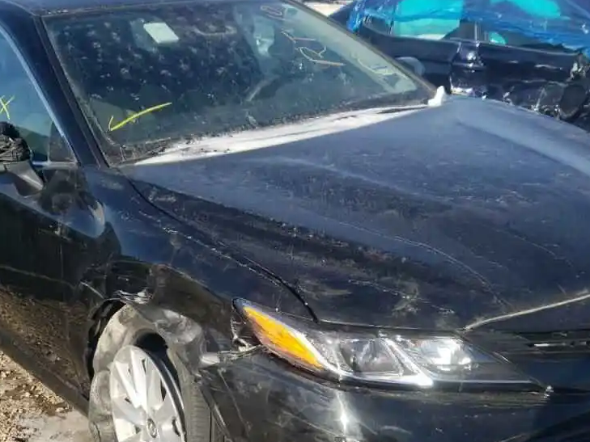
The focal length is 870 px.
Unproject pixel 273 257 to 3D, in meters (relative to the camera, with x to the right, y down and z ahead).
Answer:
(-0.05, 0.09, 2.16)

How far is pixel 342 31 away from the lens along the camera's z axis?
391cm

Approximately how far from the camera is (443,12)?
6530 mm

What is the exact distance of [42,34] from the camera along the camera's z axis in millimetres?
3070

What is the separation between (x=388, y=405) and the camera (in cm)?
190

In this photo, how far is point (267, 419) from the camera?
6.57ft

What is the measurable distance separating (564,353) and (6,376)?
2630mm

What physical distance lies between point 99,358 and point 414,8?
4818 millimetres

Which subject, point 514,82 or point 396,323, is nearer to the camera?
point 396,323

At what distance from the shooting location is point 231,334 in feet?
6.88

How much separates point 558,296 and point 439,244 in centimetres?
32

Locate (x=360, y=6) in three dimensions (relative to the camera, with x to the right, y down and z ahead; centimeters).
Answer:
(53, -175, 725)

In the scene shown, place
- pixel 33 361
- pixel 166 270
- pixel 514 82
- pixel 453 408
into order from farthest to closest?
pixel 514 82 → pixel 33 361 → pixel 166 270 → pixel 453 408

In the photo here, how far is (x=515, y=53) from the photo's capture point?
591 cm

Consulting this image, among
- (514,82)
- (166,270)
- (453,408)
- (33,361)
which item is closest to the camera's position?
(453,408)

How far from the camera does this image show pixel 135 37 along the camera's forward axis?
3.19 meters

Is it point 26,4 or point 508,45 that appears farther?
point 508,45

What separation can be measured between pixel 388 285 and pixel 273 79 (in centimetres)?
147

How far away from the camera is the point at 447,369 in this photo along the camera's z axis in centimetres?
194

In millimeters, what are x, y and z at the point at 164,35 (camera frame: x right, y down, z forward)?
(-481, -680, 3255)

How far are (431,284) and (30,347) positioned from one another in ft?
5.74

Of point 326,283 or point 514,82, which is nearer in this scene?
point 326,283

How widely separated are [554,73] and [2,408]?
13.1 ft
